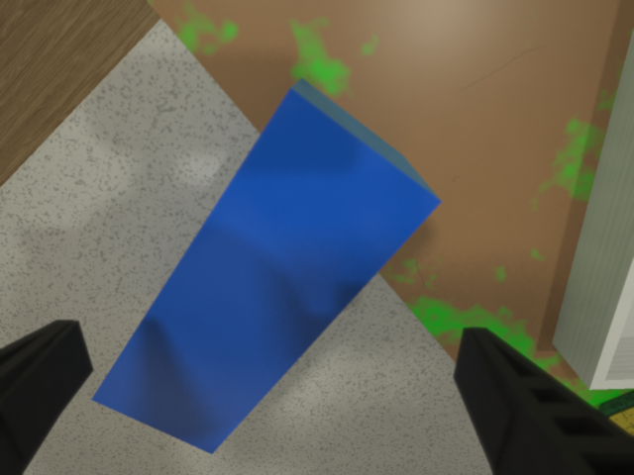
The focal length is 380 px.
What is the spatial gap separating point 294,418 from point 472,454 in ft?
0.33

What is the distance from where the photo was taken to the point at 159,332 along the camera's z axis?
0.11 metres

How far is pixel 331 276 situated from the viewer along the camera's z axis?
101 millimetres

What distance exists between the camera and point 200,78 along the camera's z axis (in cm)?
12.9

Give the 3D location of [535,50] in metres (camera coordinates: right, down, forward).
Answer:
(0.070, -0.060, 0.122)

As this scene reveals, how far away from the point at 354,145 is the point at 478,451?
0.650ft

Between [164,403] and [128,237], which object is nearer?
[164,403]

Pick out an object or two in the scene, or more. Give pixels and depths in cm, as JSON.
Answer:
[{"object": "block", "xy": [267, 270], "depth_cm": 10.1}]

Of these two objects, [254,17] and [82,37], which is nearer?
[254,17]

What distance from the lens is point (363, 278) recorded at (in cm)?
10.1

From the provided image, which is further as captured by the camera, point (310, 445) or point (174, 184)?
point (310, 445)

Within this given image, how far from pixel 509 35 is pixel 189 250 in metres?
0.12

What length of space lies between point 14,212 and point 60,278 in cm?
3.2

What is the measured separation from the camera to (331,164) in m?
0.09

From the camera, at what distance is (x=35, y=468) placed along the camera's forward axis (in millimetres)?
218

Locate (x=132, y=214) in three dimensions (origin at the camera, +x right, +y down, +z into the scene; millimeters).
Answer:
(-73, -9, 150)

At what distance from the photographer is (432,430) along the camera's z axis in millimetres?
200

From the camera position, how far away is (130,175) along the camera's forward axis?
0.471 ft
